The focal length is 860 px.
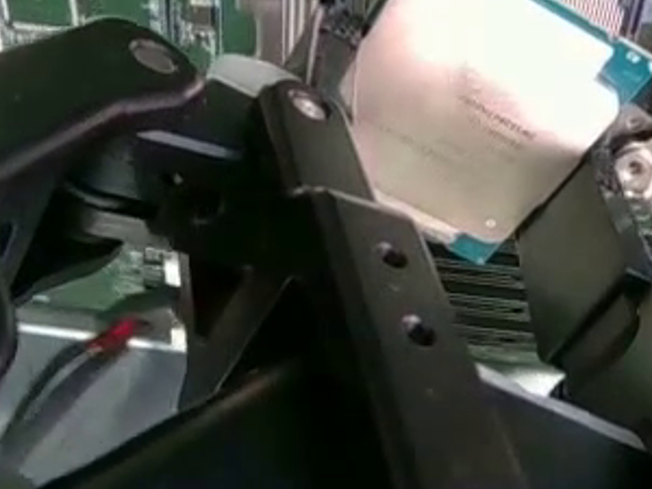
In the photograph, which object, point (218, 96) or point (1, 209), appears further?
point (218, 96)

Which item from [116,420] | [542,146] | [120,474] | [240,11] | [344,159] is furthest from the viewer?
[116,420]

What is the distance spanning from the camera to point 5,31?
0.19m

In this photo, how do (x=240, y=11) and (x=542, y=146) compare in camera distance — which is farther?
(x=240, y=11)

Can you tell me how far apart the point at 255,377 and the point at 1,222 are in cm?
3.0

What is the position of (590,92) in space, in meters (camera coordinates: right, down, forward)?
(0.045, -0.026, 0.144)

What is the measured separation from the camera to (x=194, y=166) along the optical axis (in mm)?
109

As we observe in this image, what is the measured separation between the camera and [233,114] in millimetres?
119

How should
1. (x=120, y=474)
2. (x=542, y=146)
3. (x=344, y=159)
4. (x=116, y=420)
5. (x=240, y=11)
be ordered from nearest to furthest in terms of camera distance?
(x=120, y=474)
(x=344, y=159)
(x=542, y=146)
(x=240, y=11)
(x=116, y=420)

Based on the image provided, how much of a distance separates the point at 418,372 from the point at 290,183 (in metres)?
0.03

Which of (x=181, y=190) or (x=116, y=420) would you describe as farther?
(x=116, y=420)

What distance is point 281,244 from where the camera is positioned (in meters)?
0.10

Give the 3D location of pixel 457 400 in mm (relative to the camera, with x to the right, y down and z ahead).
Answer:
(12, 14, 76)

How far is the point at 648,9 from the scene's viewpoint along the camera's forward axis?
15.8 cm

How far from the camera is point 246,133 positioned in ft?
0.38

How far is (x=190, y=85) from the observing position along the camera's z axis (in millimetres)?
109

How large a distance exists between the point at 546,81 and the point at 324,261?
0.07 meters

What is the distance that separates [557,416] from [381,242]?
2.6 cm

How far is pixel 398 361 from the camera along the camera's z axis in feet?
0.25

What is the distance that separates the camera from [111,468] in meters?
0.07

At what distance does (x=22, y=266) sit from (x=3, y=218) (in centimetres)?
2.0

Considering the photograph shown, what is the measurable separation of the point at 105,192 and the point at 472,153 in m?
0.07

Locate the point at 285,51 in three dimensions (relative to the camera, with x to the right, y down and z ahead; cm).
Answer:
(-0.8, -3.9, 17.0)
